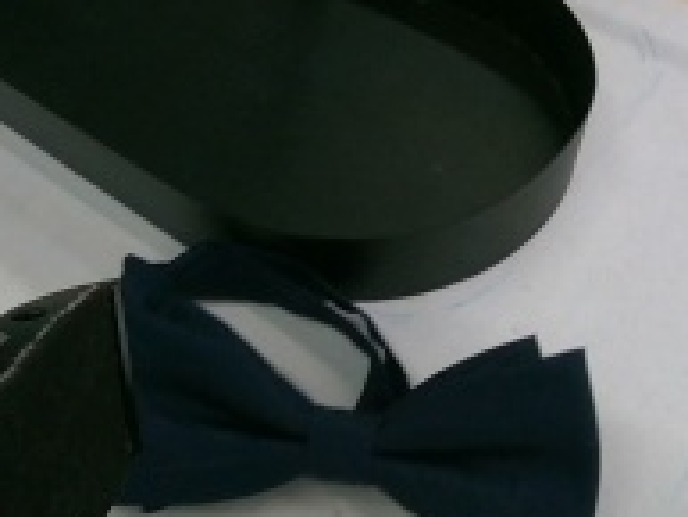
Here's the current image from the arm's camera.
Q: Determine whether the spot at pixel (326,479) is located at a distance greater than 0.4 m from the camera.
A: No.
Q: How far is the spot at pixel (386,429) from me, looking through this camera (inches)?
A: Roughly 7.0 in.
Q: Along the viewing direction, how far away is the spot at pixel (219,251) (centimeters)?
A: Roughly 22.4 cm.
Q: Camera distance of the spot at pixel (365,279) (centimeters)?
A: Roughly 22.2 cm.
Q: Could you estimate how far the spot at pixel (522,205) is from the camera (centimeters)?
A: Roughly 22.2 cm.
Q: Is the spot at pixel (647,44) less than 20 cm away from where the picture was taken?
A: No.
